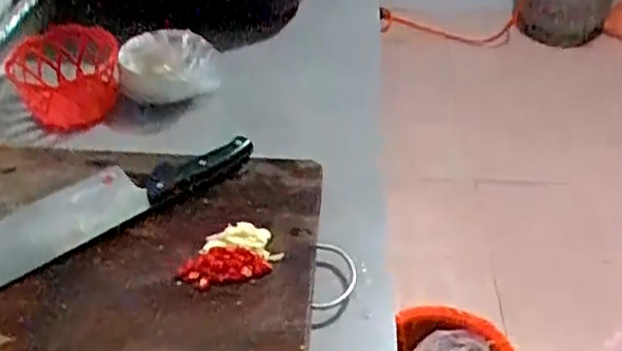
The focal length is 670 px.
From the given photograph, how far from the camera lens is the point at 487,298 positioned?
52.30 inches

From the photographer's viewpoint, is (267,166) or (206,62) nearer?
(267,166)

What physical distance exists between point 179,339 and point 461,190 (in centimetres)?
79.5

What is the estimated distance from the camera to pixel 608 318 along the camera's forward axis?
132.4 cm

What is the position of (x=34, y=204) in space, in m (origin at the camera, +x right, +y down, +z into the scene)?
(-0.265, 0.028, 0.638)

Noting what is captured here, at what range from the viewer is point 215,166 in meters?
0.67

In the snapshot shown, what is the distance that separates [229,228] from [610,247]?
0.82 meters

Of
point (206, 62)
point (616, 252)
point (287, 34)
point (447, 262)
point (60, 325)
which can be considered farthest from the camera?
point (447, 262)

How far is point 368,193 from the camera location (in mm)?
1175

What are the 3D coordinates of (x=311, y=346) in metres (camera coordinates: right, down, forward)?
(0.000, 0.140, 0.545)

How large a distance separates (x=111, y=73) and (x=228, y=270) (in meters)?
0.33

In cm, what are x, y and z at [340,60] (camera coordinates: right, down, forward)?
(4.0, -15.2, 87.9)

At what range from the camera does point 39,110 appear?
2.457ft

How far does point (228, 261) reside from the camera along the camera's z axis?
0.59 meters

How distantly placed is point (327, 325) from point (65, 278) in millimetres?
240

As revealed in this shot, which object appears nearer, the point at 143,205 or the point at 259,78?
the point at 143,205

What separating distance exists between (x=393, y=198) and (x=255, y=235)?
0.63 m

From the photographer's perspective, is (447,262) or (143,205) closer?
(143,205)

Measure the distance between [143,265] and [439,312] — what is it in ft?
2.21

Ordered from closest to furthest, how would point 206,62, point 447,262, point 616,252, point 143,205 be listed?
point 143,205
point 206,62
point 616,252
point 447,262

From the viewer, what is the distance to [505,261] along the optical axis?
1.24 metres

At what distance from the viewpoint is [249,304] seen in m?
0.57

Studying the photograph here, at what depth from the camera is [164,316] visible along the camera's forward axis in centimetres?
56.2
